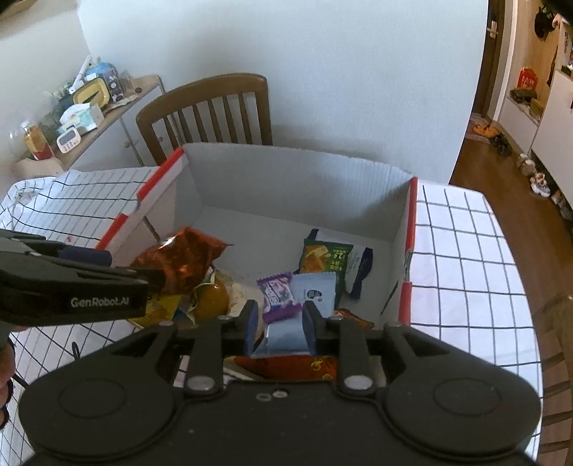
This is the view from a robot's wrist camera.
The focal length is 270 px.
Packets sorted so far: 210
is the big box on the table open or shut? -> Open
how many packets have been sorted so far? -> 210 packets have been sorted so far.
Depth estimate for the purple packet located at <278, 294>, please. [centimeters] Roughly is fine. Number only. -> 21
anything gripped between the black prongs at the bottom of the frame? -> No, nothing appears to be gripped between them.
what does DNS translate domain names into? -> IP addresses
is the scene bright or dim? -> Bright
